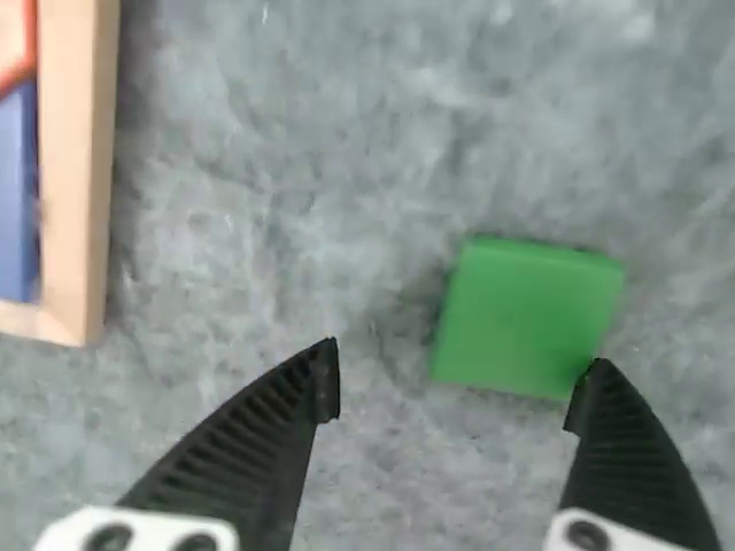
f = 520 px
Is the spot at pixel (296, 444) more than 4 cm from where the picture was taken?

Yes.

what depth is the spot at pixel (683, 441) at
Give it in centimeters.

15

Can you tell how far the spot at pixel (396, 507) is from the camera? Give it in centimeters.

16

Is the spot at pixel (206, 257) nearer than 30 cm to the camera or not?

Yes.

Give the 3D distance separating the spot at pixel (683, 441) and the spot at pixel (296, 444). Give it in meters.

0.12

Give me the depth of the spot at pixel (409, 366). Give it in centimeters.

14

